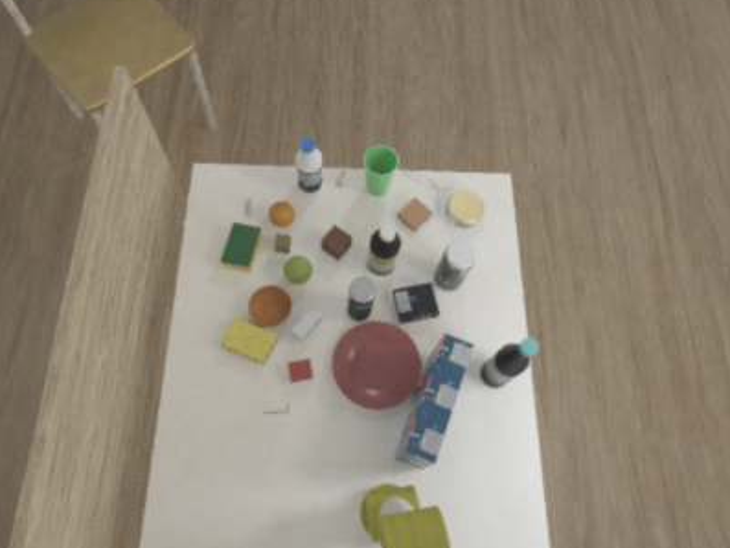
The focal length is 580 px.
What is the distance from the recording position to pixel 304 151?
120.9 centimetres

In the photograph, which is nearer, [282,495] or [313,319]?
[282,495]

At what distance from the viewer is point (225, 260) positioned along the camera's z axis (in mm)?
1241

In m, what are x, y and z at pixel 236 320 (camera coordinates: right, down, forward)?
(-0.269, 0.098, 1.205)

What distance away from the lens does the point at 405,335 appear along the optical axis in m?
1.227

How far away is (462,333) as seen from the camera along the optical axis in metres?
1.251

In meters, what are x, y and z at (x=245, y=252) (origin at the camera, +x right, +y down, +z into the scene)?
(-0.260, -0.046, 1.251)

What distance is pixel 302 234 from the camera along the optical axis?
4.313ft

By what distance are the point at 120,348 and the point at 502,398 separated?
0.766 meters

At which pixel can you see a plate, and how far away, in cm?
(376, 365), 121.0 cm

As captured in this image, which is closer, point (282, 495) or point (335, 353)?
point (282, 495)

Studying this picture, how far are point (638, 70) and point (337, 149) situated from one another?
139.9 cm

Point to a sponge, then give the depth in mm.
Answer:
(249, 341), 1191 mm

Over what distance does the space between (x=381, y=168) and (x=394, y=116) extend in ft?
3.764

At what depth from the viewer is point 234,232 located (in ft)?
4.156

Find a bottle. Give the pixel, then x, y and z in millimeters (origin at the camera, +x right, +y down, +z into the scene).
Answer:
[383, 251], at (36, -47, 1181)

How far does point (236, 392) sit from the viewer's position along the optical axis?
1174 mm

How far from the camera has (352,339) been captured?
1.219 m

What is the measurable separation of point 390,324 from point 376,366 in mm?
94
